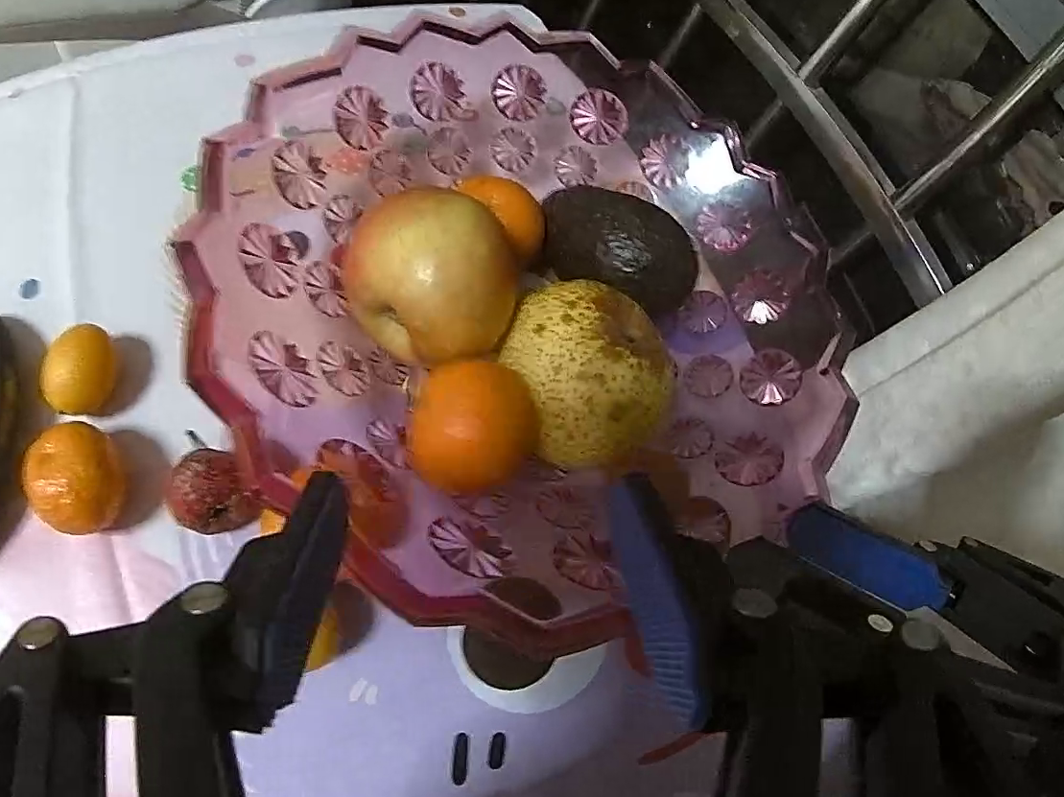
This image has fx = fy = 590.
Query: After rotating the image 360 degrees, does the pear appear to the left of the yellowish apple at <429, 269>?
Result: no
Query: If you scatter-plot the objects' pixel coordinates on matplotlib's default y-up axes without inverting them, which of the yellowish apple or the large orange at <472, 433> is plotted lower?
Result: the yellowish apple
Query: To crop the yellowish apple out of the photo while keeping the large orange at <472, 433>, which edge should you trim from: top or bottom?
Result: top
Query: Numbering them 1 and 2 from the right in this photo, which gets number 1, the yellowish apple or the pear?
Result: the pear
